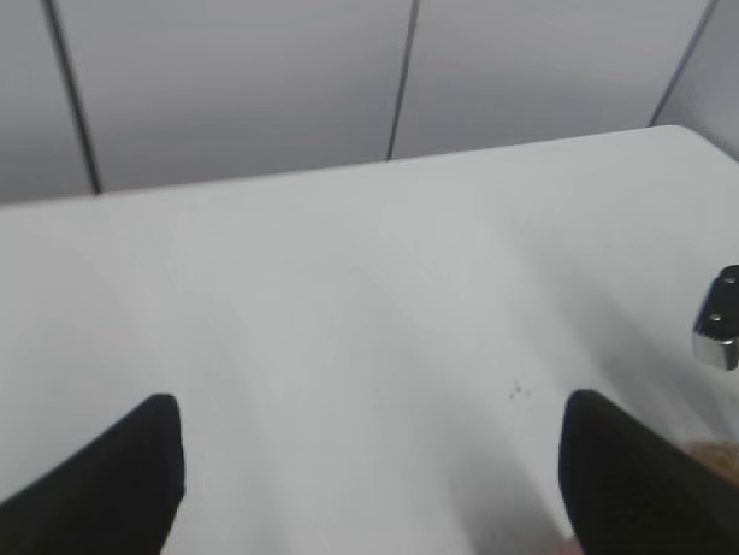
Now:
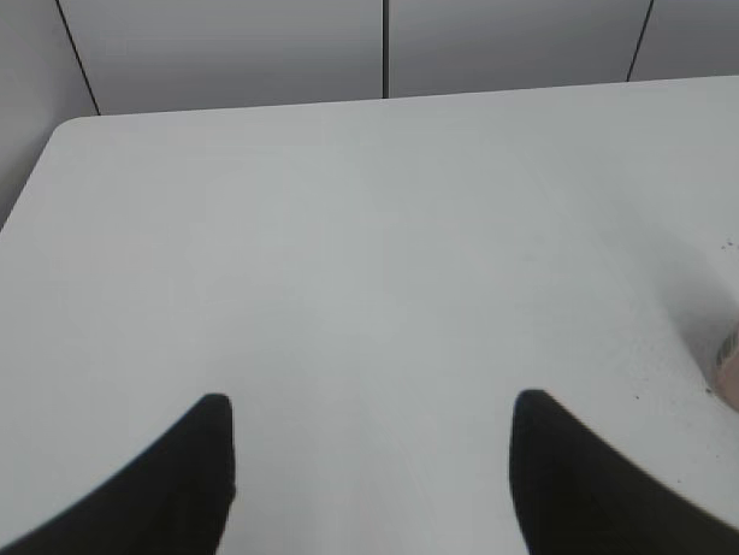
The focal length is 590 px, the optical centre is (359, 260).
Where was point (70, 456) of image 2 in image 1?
out of view
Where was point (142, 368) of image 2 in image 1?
out of view
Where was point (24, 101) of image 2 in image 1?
out of view
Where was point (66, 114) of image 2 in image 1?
out of view
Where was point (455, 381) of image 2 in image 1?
out of view
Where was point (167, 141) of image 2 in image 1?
out of view
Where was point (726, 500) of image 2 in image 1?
out of view
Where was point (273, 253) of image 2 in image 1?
out of view
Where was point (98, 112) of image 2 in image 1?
out of view
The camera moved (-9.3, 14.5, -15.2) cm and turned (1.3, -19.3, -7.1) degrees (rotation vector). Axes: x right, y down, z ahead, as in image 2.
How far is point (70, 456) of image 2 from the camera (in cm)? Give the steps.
Same point in image 1: out of view, so can't triangulate
Depth by eye ≈ 33.3 cm
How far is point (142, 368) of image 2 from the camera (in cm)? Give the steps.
Same point in image 1: out of view, so can't triangulate
Depth by eye ≈ 37.7 cm
